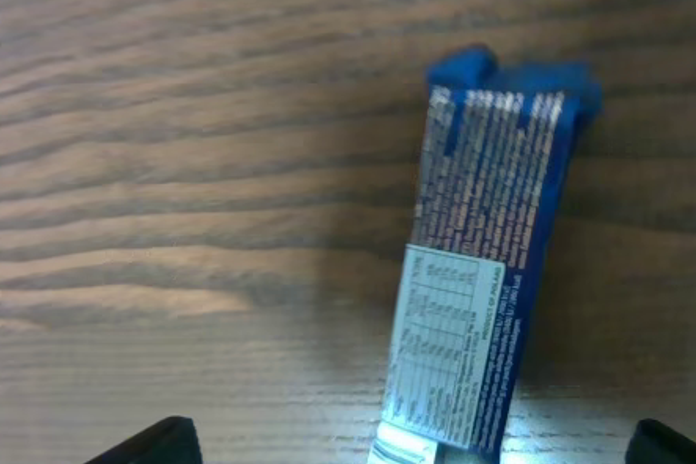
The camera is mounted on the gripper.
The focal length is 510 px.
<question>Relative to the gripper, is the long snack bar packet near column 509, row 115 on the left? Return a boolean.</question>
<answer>false</answer>
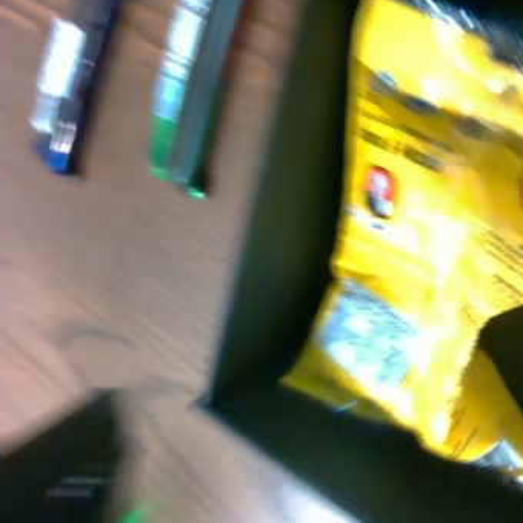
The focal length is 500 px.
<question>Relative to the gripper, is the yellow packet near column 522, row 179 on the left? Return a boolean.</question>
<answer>false</answer>
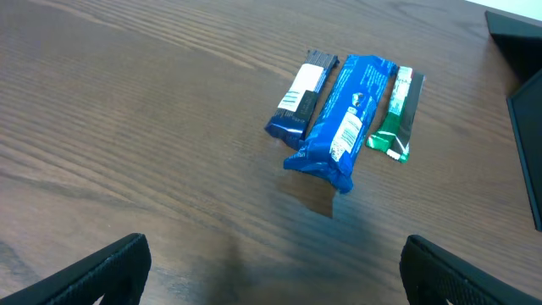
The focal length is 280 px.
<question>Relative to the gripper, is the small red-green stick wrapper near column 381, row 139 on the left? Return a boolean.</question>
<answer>false</answer>
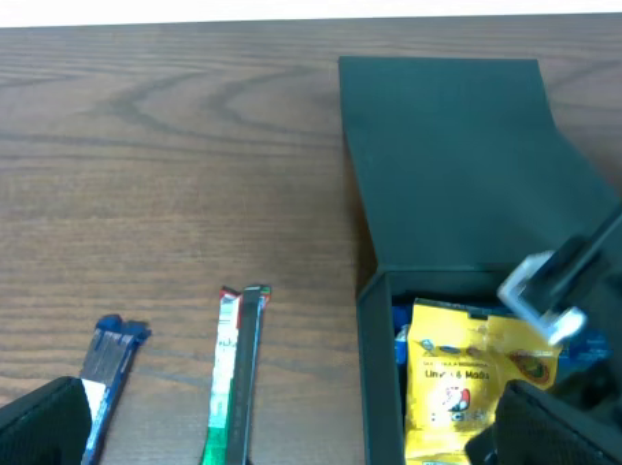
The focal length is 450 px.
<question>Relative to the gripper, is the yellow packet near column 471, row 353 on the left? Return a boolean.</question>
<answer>false</answer>
